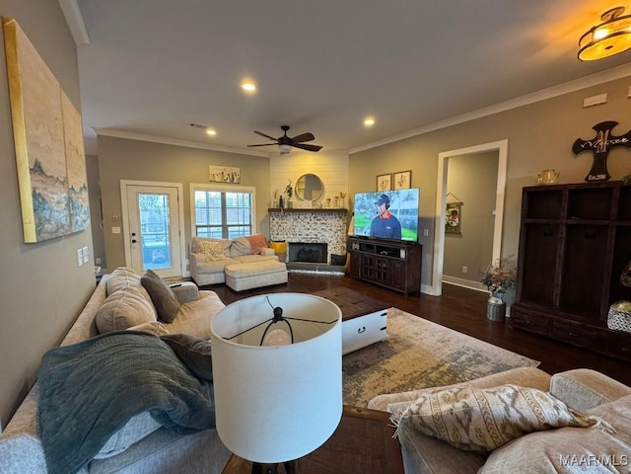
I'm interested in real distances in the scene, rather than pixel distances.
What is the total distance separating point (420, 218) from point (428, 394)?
4.15 m

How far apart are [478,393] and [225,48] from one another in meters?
3.01

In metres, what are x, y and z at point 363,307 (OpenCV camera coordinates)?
(0.50, 0.73, 2.76)

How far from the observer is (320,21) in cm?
205

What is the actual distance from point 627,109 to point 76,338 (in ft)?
15.9

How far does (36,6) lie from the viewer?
1.34 meters

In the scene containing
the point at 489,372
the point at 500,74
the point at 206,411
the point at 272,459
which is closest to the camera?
the point at 272,459

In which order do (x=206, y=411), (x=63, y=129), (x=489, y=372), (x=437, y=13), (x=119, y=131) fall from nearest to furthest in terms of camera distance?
1. (x=206, y=411)
2. (x=63, y=129)
3. (x=437, y=13)
4. (x=489, y=372)
5. (x=119, y=131)

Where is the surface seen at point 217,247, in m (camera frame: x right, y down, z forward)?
(-2.01, 0.21, 5.44)

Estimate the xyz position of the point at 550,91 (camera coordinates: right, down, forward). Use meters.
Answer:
(2.77, -1.71, 3.13)

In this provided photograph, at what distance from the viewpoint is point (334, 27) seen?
6.92 ft

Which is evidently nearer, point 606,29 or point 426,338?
point 606,29

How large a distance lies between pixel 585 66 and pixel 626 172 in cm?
114

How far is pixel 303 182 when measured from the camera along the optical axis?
657 centimetres

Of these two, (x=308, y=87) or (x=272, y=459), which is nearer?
(x=272, y=459)

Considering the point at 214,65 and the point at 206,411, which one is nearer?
the point at 206,411

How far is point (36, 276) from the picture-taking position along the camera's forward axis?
119 centimetres

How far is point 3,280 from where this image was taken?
91cm

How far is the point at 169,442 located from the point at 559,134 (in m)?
4.46

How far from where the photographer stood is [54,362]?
1057 millimetres

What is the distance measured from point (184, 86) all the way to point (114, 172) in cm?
290

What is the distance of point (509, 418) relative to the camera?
0.78 metres

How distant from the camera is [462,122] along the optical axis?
4039 mm
